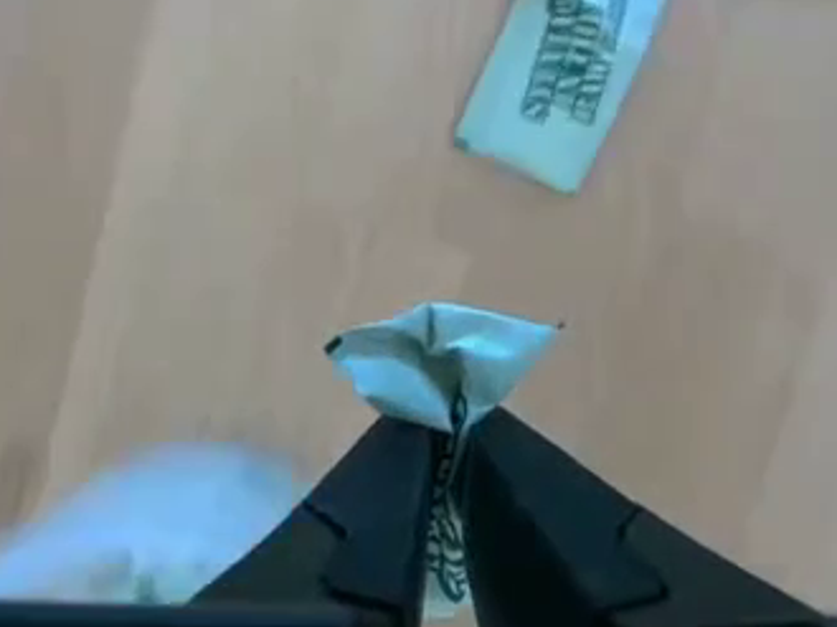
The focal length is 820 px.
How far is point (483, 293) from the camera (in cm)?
21.3
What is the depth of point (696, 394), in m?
0.217
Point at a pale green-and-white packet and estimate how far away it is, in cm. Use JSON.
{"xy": [437, 364], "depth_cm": 11.6}
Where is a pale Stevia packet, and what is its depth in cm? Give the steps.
Location: (577, 34)
Endpoints: (504, 24), (631, 83)
Span in pixels = sqrt((631 - 504)^2 + (83 - 24)^2) = 140 px
Actual span: about 3.5 cm
Distance from the camera = focal length * actual span / span in pixels = 820 * 3.5 / 140 = 20.5 cm
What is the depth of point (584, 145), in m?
0.207
